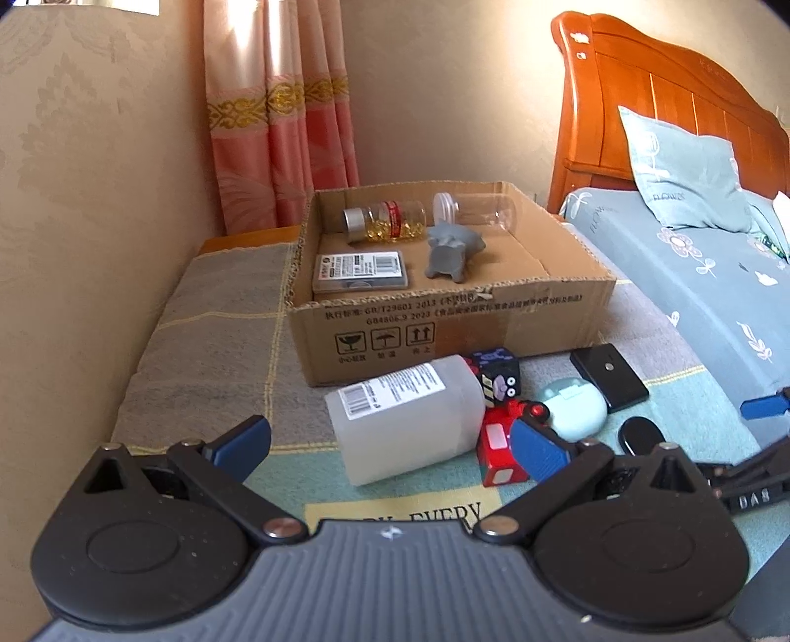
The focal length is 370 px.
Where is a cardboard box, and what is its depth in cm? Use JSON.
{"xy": [536, 293], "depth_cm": 24.5}
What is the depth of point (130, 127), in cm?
27.5
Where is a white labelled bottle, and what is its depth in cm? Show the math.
Location: (434, 424)
Edges: (337, 441), (483, 397)
Size in pixels = sqrt((483 - 337)^2 + (441 - 397)^2) = 152 px
True size ≈ 8.1 cm
Depth = focal length * true size / size in pixels = 370 * 8.1 / 152 = 19.7 cm
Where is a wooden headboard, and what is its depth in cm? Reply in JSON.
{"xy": [615, 65], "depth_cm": 77.6}
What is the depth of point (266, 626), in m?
0.04
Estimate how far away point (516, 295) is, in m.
0.24
